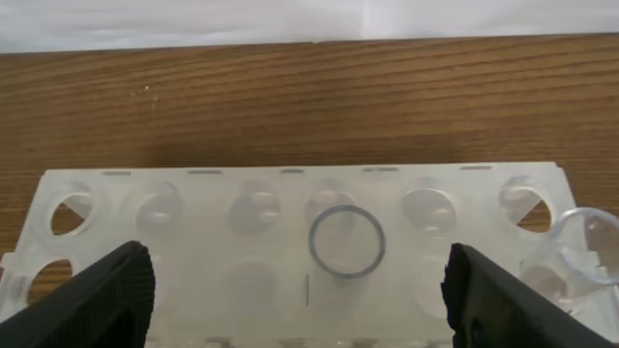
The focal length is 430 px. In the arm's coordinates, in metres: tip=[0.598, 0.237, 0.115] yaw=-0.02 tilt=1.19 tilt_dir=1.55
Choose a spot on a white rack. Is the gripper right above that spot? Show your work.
White rack: pixel (274, 292)
Spot straight below the gripper: (309, 301)
Error right in the image ≈ -0.010 m
Error up in the image ≈ 0.002 m
Image right, in the arm's axes = (cos(yaw), sin(yaw)) = (cos(-0.02), sin(-0.02)) = (1.000, -0.020)
Image up, in the arm's axes = (-sin(yaw), cos(yaw)) = (0.020, 1.000)
Move = error right × image right + error up × image up = -0.010 × (1.000, -0.020) + 0.002 × (0.020, 1.000) = (-0.010, 0.002) m
Target = tip + move = (0.598, 0.237) + (-0.010, 0.002) = (0.588, 0.239) m
Length of the move = √((-0.010)² + 0.002²) = 0.010 m
Lined up (within 0.02 m)? 0.010 < 0.02, so yes
